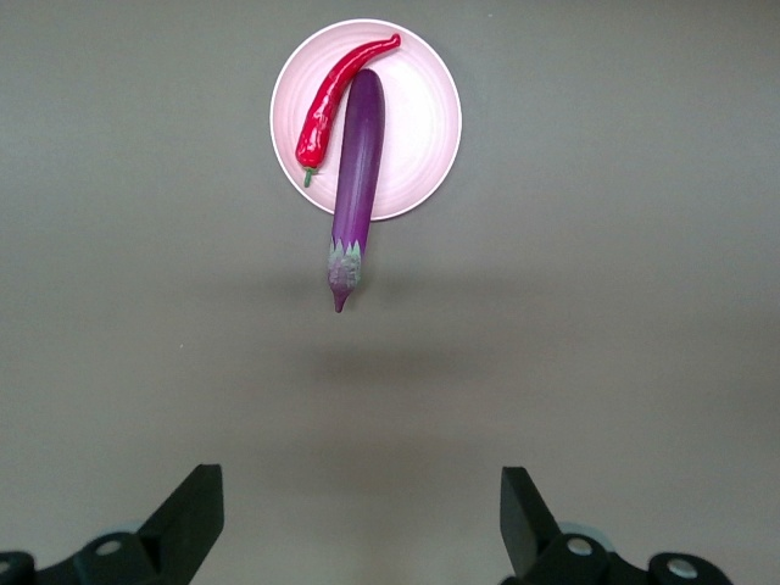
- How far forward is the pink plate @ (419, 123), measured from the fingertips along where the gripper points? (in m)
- Roughly 0.362 meters.
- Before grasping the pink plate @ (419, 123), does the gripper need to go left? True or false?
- False
